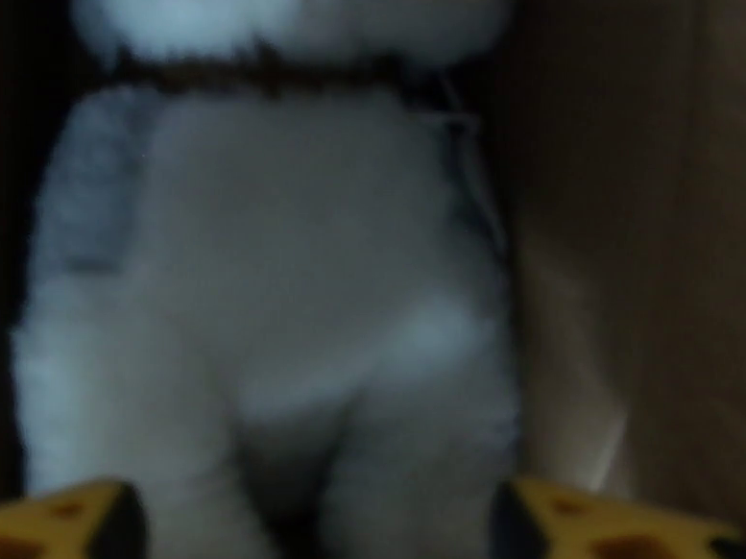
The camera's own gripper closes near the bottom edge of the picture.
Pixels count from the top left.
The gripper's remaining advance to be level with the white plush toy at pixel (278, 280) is 4.5 cm.
